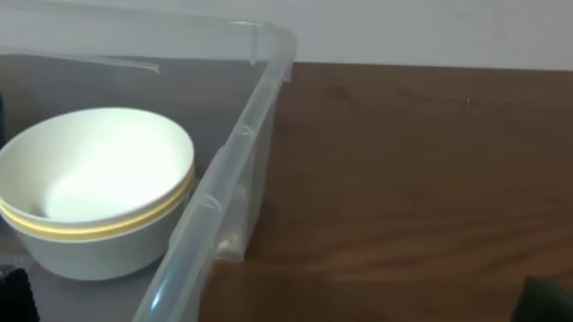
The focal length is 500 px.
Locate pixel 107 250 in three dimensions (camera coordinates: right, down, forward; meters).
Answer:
(-0.095, 0.047, 0.267)

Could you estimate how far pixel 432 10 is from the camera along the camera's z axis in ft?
1.856

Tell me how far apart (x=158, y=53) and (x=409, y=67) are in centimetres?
35.1

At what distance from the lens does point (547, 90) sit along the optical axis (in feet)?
1.854

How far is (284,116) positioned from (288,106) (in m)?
0.023

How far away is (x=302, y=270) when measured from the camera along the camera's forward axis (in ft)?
1.105

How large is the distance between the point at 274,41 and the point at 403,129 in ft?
0.713

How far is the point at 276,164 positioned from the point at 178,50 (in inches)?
5.48

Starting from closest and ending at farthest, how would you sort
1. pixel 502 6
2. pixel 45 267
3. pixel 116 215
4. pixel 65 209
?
pixel 116 215 < pixel 45 267 < pixel 65 209 < pixel 502 6

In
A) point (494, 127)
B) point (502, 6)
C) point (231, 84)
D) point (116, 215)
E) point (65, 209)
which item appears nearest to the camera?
point (116, 215)

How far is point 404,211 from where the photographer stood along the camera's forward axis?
390 mm

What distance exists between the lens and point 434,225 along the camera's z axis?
1.238ft

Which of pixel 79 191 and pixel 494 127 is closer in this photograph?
pixel 79 191

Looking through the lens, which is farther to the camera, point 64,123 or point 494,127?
point 494,127

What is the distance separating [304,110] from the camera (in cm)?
51.3

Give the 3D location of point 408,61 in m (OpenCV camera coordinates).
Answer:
(0.145, -0.120, 0.601)

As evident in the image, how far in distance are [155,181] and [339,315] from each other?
0.141 metres

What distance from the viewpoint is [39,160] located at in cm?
31.2

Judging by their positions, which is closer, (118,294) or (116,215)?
(116,215)

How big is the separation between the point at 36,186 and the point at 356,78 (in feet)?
1.228

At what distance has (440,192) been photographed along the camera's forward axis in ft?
1.344

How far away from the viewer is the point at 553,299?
0.282 ft

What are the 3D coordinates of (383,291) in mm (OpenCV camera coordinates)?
(60, 82, 324)
